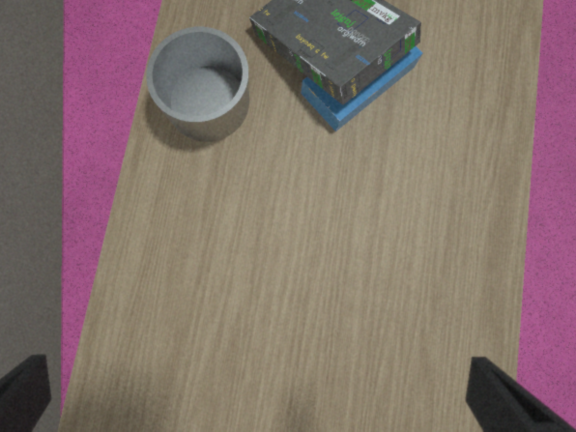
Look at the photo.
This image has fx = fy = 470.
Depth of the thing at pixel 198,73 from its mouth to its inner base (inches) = 1.6
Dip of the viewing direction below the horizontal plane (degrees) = 81
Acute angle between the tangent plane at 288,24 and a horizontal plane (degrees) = 20
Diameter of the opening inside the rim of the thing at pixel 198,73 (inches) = 2.1
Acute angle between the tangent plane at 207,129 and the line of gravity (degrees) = 3
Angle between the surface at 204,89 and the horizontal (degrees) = 0
